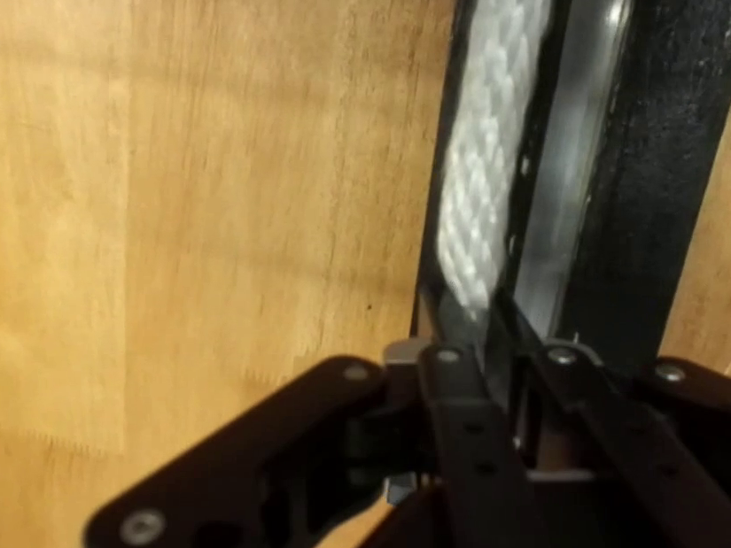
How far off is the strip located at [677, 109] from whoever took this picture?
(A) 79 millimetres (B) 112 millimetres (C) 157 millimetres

(C)

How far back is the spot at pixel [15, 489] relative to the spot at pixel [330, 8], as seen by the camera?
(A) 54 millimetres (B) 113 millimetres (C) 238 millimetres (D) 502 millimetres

(B)

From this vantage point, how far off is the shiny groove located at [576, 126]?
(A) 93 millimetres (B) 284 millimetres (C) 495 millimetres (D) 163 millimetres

(D)

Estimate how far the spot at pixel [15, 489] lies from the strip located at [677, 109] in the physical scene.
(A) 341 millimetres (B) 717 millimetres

(A)

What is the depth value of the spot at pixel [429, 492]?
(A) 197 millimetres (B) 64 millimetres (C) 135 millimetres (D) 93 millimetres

(D)

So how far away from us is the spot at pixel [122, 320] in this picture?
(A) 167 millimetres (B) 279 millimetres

(B)

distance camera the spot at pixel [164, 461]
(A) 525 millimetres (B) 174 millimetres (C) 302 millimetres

(C)

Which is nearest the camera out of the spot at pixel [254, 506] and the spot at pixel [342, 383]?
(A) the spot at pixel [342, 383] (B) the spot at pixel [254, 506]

(B)

